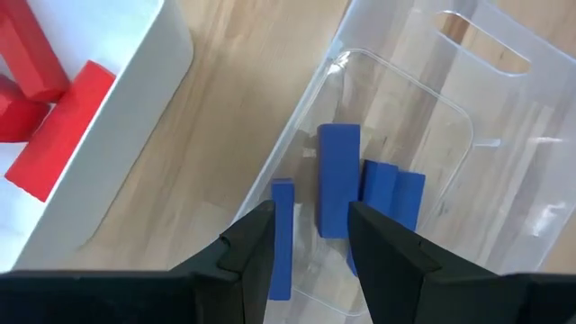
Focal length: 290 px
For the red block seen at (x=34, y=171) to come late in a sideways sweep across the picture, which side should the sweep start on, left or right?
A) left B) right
B
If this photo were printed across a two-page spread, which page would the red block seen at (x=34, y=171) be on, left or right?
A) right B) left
B
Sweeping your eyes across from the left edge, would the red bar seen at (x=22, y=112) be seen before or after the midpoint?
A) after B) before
B
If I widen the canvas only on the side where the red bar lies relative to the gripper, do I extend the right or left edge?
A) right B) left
B
